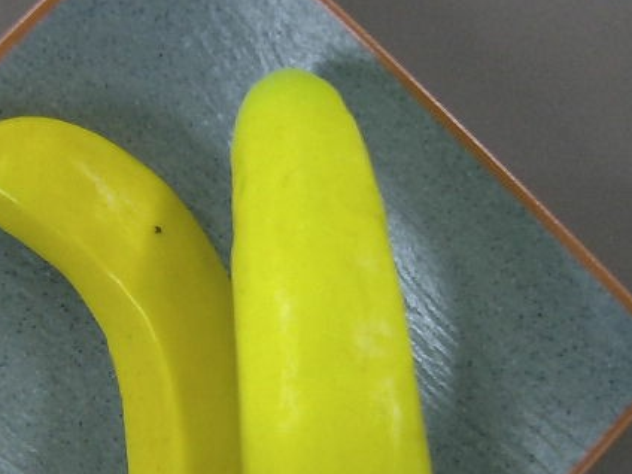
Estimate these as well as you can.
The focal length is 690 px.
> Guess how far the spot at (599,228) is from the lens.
~10.8 in
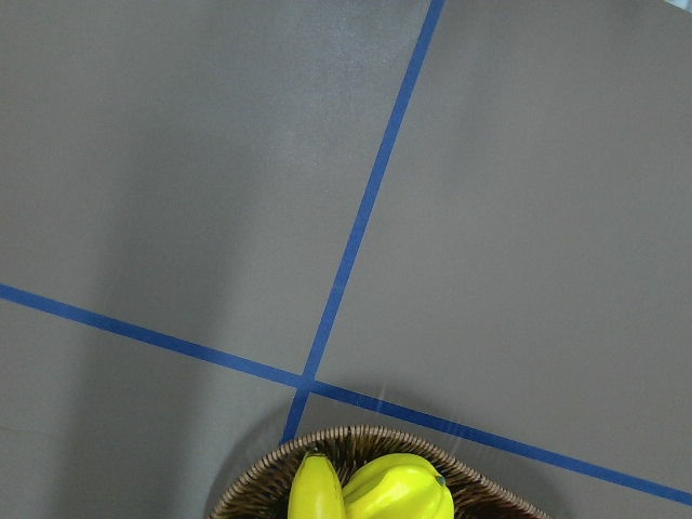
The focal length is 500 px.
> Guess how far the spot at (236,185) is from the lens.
~14.9 in
